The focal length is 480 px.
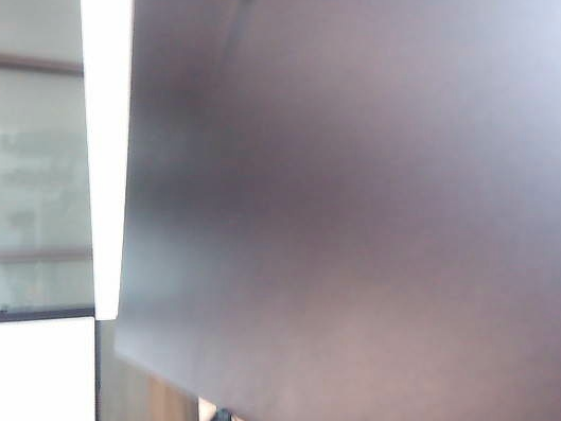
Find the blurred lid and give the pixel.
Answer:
[378,238]

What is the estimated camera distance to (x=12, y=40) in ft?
8.26

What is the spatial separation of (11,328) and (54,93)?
5.983ft

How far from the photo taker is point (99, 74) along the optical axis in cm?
65.4

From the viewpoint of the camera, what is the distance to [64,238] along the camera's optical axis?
2531 mm

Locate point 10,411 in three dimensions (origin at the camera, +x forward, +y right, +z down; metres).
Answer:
(1.079, -0.612, 0.456)

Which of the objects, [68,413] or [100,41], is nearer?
[100,41]

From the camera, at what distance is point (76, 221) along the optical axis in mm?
2584

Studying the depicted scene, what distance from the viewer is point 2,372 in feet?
3.59

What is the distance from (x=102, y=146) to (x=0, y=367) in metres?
0.74

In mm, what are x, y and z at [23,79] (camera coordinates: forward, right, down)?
(2534, -1335, -683)

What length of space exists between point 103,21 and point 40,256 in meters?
2.17

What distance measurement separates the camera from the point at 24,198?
97.60 inches

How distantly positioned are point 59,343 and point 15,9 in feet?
6.92

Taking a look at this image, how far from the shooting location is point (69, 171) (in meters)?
2.60

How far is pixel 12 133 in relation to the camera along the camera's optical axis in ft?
8.18
